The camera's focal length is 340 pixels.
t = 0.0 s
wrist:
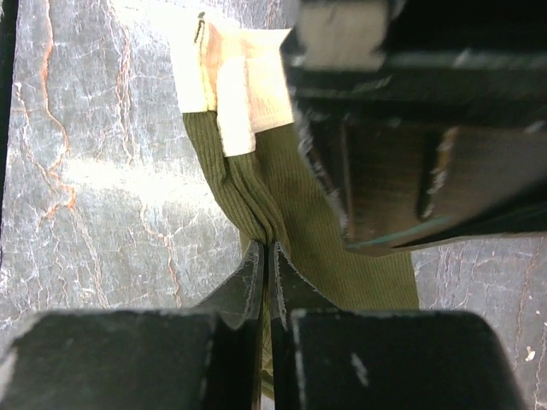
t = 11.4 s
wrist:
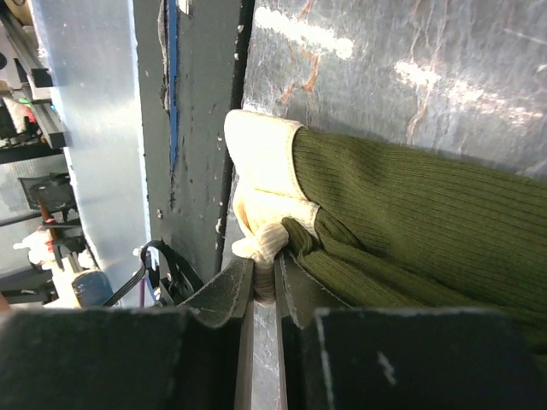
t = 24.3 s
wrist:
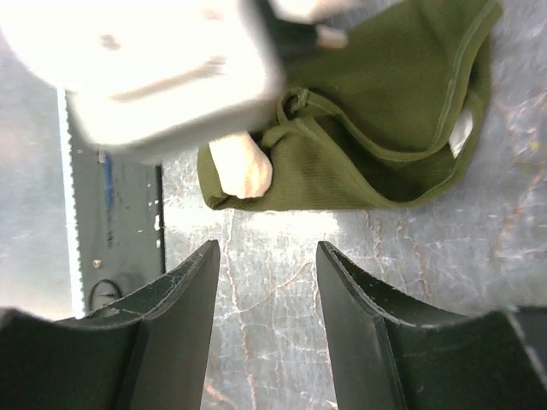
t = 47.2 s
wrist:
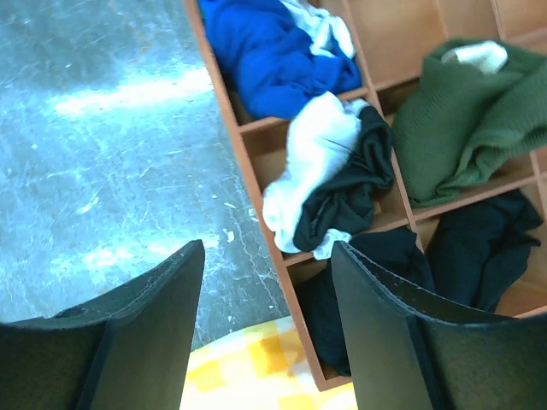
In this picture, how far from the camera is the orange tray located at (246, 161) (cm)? 19.8 cm.
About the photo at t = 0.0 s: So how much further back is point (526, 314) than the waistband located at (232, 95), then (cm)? 7.6 cm.
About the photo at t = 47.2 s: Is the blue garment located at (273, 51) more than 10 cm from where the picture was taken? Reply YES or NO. YES.
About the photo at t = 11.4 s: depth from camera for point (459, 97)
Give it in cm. 8.5 cm.
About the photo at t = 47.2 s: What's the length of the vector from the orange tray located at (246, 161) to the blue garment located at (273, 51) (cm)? 6.4 cm.
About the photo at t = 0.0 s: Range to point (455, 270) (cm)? 20.9 cm.
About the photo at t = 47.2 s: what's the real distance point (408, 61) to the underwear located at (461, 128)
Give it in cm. 8.6 cm.
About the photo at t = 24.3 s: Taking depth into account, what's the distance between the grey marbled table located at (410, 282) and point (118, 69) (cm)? 18.8 cm.
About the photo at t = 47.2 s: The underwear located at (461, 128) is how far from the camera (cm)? 18.0 cm.
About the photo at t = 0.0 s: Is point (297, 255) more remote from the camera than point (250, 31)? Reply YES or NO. YES.
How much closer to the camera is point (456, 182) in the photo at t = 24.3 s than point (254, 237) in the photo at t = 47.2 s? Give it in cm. 7.5 cm.
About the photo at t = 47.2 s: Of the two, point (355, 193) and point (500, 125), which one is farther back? Point (355, 193).
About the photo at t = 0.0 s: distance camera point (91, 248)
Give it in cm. 20.4 cm.
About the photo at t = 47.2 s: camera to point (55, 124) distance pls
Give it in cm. 23.9 cm.
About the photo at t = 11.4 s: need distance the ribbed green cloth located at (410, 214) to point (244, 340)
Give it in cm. 5.7 cm.
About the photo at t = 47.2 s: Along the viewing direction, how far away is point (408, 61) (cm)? 23.9 cm.
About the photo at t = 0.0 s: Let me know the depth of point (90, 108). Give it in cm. 18.7 cm.
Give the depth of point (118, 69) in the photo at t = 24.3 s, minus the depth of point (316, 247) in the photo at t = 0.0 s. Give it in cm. -12.6 cm.
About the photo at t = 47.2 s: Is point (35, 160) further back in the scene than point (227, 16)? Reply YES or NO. YES.
